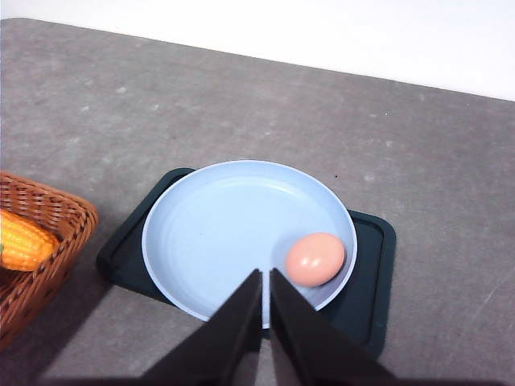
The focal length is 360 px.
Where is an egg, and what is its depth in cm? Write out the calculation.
Position in the image: (315, 257)
Opposite edges: (286, 259), (344, 259)
Apparent size = 344 - 286 = 58 px
True size ≈ 5.0 cm
Distance = focal length × true size / apparent size = 360 × 5.0 / 58 = 31.0 cm
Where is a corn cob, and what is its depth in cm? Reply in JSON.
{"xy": [27, 244], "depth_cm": 30.4}
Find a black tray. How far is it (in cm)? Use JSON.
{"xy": [358, 311], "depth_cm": 31.7}
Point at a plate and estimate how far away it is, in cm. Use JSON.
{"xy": [231, 219], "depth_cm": 38.2}
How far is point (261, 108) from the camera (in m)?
0.56
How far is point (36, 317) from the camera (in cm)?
30.8
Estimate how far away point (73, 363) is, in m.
0.28
